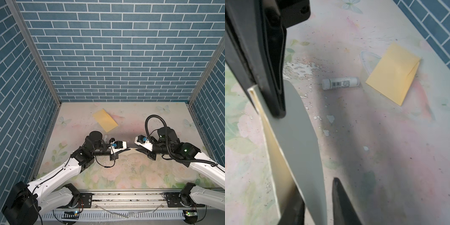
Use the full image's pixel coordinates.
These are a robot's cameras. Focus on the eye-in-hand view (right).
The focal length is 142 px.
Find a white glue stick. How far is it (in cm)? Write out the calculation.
Pixel: (340, 82)
Edges: (321, 85), (360, 81)
Size in the image = √((360 − 321)² + (85 − 81)²) = 39 px
Physical size ≈ 10.4 cm
Distance = focal length × physical size ÷ size in the image = 142 × 10.4 ÷ 39 = 37.9 cm
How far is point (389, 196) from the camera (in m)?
0.286
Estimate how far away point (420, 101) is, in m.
0.405
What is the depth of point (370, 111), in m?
0.368
